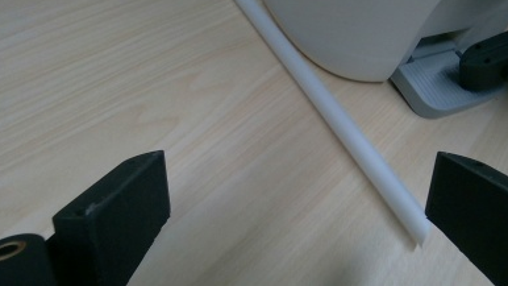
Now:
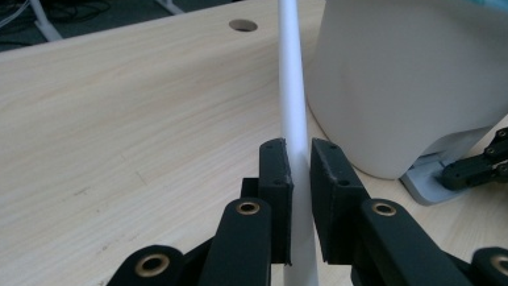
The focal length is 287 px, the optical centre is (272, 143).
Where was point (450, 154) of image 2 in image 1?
[477, 35]
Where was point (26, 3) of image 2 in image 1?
out of view
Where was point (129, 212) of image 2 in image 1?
out of view
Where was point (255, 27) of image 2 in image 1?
out of view
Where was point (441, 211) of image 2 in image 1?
[456, 126]
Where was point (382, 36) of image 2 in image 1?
out of view
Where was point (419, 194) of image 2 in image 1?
[420, 100]
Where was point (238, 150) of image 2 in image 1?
[137, 53]
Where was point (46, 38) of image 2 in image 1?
out of view
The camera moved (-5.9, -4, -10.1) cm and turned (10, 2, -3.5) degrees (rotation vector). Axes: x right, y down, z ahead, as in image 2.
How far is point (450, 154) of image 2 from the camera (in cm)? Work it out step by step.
In image 1: (477, 35)
Lens distortion: small
Without the rotation = (477, 35) rotated by (-10, -2, 3.5) degrees = (458, 102)
Parallax in y = 102 − 154 = -52 px
Pixels from centre = 102 − 143 = -41 px
Depth = (focal length × move down − pixels from centre × move ahead) / parallax = (287 × (-4) − (-41) × (-10.1)) / (-52) = (-1148 − 414.1) / (-52) = -1562.1 / (-52) = 30.0 cm
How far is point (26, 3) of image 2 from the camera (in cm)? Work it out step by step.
In image 1: out of view, so can't triangulate
Depth by eye ≈ 162.4 cm
